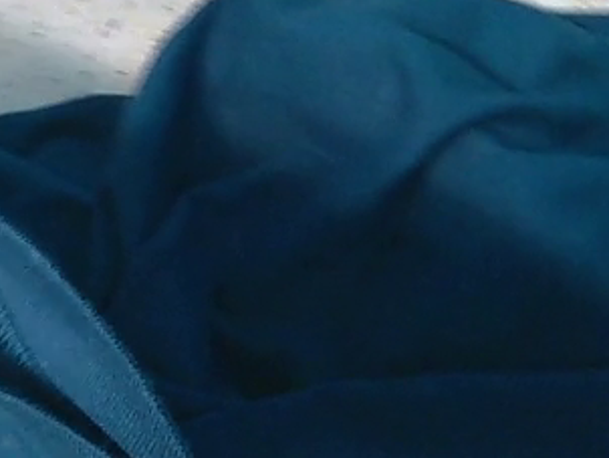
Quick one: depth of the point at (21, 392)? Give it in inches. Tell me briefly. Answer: Somewhere near 5.0 inches.
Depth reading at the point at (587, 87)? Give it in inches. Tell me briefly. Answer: The point at (587, 87) sits about 9.7 inches away.
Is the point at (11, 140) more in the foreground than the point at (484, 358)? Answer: No.
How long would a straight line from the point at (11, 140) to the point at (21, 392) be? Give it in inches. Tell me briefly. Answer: Approximately 7.8 inches.
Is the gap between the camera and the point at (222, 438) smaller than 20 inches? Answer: Yes.
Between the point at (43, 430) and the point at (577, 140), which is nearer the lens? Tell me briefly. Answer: the point at (43, 430)
